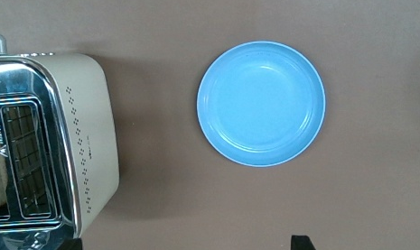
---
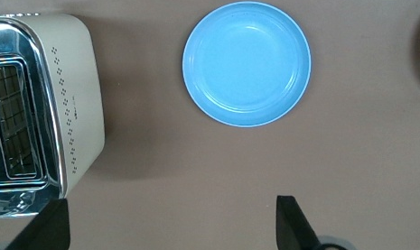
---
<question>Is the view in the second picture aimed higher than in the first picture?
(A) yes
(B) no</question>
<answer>B</answer>
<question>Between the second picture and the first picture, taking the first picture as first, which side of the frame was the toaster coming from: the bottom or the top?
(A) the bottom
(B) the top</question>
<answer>A</answer>
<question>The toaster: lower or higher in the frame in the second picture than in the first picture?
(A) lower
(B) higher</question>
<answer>B</answer>
